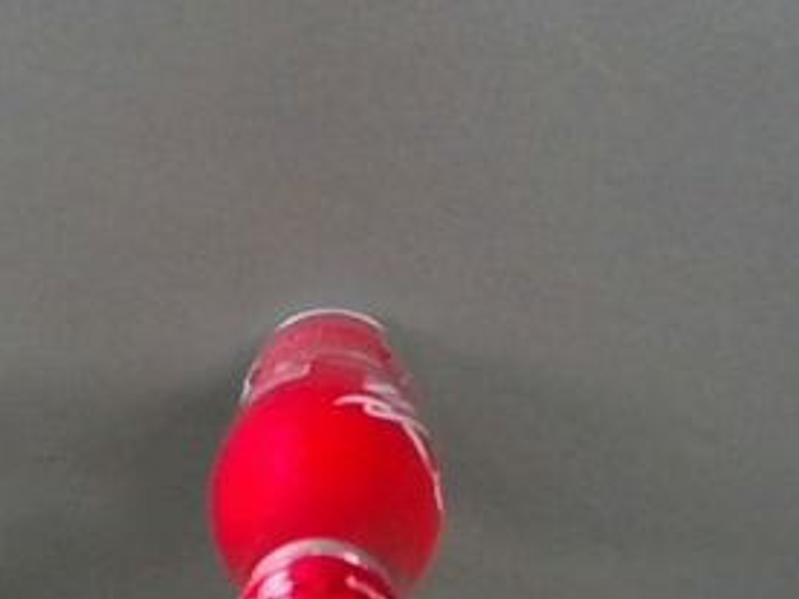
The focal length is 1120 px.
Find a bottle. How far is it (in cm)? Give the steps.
Pixel: (322, 476)
Edges: (212, 528), (438, 528)
Size in pixels = 438 − 212 = 226 px
Real size ≈ 4.4 cm
Depth = focal length × real size ÷ size in pixels = 1120 × 4.4 ÷ 226 = 21.8 cm
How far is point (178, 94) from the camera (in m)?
0.33
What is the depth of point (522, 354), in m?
0.34
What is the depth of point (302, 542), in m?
0.18
